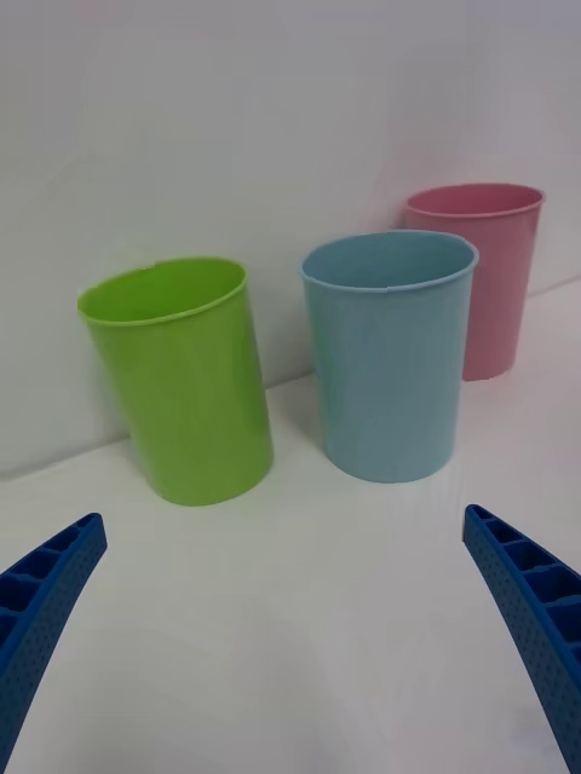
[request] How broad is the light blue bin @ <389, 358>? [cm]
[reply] 14.6
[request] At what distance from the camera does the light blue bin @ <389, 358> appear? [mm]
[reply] 422
